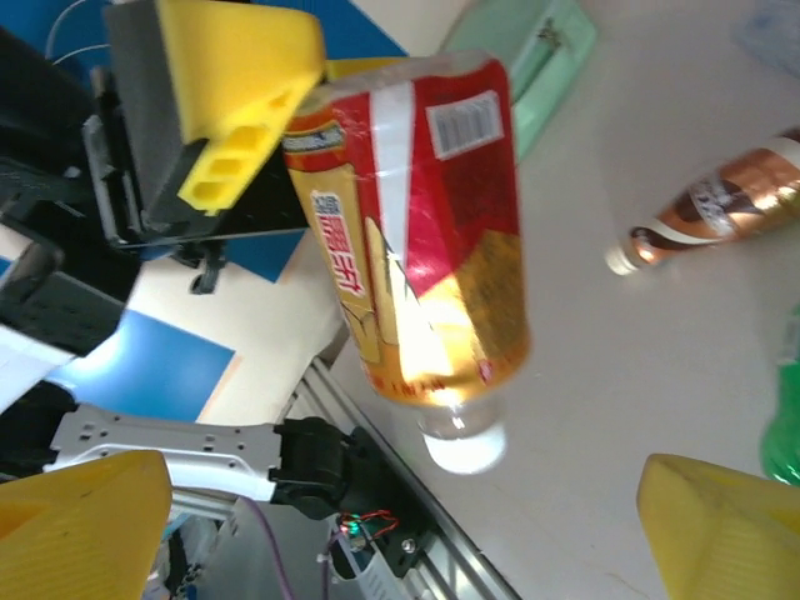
- How much approach distance remains between the fingertips and the green bottle at (781, 438)? Use centimeters.
- Approx. 14.3cm
- Check: the green bottle at (781, 438) lies to the left of the end effector?
- No
